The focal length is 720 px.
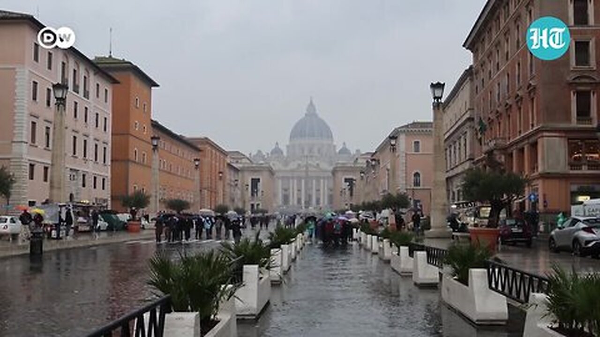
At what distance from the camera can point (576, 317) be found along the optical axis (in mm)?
6852

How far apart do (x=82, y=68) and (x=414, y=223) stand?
3180 centimetres

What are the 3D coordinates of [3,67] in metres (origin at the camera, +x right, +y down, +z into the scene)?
(-20.18, -6.89, 49.03)

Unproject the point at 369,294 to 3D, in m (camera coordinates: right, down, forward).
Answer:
(1.43, 2.59, 14.73)

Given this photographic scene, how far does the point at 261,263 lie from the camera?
13062 millimetres

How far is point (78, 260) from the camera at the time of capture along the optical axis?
25.8 meters

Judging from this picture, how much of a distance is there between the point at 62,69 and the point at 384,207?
30.6 metres

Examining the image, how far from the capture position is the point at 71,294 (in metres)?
15.0

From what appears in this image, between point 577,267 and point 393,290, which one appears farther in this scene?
point 577,267

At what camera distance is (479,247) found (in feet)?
40.4

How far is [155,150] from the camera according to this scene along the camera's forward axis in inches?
2163

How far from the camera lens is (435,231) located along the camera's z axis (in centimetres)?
3481

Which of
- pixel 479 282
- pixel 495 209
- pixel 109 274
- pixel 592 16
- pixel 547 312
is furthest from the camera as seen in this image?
pixel 592 16

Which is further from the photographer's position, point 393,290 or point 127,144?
point 127,144

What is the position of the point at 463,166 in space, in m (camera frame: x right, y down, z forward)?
(17.57, -0.18, 77.38)

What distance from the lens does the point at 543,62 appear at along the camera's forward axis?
4572 cm

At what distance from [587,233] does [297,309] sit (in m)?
16.7

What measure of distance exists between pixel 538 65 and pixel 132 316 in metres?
44.6

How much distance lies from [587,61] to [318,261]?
2948 cm

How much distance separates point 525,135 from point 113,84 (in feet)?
134

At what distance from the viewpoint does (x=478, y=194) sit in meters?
39.0

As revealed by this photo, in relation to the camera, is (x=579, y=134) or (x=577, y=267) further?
(x=579, y=134)

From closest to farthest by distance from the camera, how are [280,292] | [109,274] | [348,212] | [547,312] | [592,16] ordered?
[547,312]
[280,292]
[109,274]
[592,16]
[348,212]
